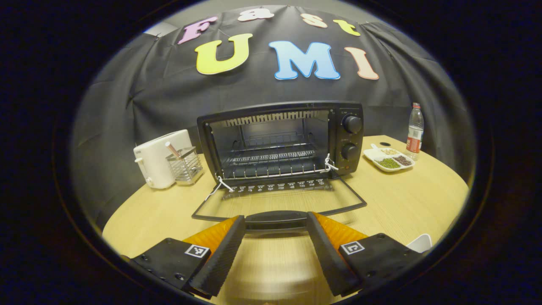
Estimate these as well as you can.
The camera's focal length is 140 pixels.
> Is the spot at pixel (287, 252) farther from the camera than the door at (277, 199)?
No
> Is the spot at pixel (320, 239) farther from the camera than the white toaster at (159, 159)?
No
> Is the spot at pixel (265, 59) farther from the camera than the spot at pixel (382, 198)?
Yes
